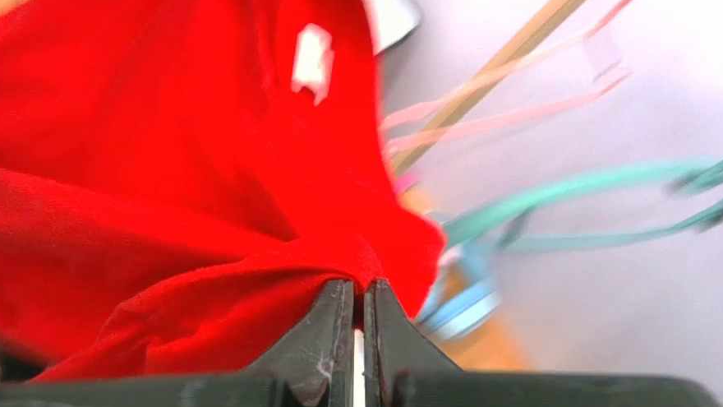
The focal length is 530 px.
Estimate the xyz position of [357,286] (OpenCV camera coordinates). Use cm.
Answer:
(-0.1, 2.1, 13.1)

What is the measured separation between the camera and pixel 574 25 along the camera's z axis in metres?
0.665

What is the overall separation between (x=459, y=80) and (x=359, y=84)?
2.015ft

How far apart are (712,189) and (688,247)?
7.7 cm

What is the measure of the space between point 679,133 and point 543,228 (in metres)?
0.221

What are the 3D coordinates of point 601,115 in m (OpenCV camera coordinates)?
(0.304, -0.111, 0.671)

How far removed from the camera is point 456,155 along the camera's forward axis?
84.2cm

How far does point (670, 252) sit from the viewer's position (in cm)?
65.6

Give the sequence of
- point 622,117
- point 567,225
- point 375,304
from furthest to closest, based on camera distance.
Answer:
1. point 567,225
2. point 622,117
3. point 375,304

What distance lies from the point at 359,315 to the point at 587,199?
0.674m

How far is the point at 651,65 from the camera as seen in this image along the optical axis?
61.8cm

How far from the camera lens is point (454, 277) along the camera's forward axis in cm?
84.3

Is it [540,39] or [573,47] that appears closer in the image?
[540,39]

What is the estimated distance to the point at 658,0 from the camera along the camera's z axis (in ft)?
1.958

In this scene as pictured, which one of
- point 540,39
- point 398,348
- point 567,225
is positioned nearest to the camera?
point 398,348

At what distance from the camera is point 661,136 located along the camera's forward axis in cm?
62.8

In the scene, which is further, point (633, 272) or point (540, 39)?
point (633, 272)

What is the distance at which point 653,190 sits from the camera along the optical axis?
65.1 centimetres

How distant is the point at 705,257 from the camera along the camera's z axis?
24.75 inches

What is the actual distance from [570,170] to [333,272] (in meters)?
0.651

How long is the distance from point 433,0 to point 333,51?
0.625m

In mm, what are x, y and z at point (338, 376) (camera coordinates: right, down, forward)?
(-3, 26, 78)
